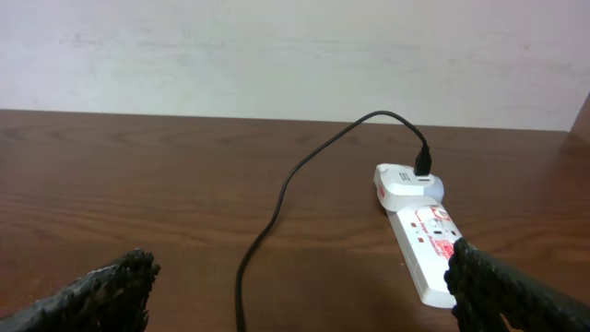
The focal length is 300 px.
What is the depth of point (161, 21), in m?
0.532
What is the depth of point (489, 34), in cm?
53.3
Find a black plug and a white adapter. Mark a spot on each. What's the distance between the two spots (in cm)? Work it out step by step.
Black plug: at (422, 164), depth ≈ 33.6 cm
White adapter: at (410, 194), depth ≈ 32.9 cm
Difference in the image plane ≈ 3.6 cm
Depth difference = 33.6 - 32.9 = 0.7 cm
Distance = √(difference in the image plane² + depth difference²) = √(3.6² + 0.7²) = 3.7 cm
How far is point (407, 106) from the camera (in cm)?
60.4
